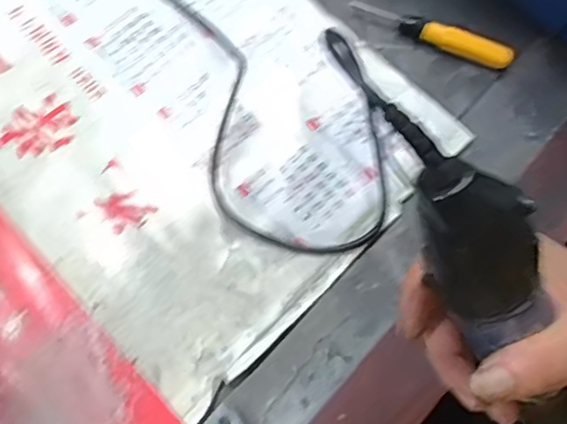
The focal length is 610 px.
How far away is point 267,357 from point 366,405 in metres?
0.094

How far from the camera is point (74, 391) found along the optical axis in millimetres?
381

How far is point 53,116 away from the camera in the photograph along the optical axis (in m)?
0.426

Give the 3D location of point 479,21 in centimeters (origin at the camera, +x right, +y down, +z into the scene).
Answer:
(15.4, -15.1, 48.1)

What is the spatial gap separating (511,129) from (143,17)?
0.284 metres

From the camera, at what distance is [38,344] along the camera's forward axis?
15.17 inches

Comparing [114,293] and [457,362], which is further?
[114,293]

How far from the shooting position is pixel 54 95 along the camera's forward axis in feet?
1.406

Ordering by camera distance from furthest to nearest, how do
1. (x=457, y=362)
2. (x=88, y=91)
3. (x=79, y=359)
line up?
(x=88, y=91) > (x=79, y=359) > (x=457, y=362)

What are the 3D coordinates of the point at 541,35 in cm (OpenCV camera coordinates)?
(19.2, -13.3, 46.1)

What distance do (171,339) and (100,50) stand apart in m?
0.218

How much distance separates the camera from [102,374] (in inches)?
15.08

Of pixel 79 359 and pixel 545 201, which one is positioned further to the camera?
pixel 545 201

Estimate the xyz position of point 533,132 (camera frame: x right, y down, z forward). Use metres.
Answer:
(0.176, -0.057, 0.442)

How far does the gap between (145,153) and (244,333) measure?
0.142m

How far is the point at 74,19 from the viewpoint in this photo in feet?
1.453

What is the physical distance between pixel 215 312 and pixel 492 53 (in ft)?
0.881

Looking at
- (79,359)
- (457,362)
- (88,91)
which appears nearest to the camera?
(457,362)

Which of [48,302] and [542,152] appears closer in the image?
[48,302]

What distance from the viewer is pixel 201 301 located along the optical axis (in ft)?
1.308

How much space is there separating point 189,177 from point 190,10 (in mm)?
136

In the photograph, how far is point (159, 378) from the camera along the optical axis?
1.256 feet

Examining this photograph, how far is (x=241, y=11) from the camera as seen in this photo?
45.4cm
